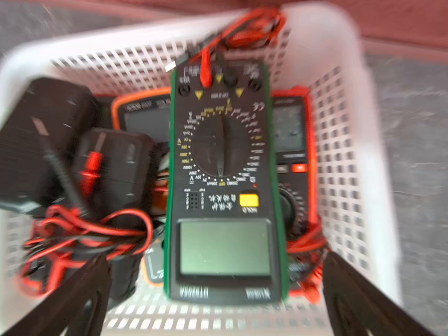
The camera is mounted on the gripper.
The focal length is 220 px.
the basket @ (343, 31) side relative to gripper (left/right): Right.
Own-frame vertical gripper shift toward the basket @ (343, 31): Up.
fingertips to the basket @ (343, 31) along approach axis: 14.5 cm.
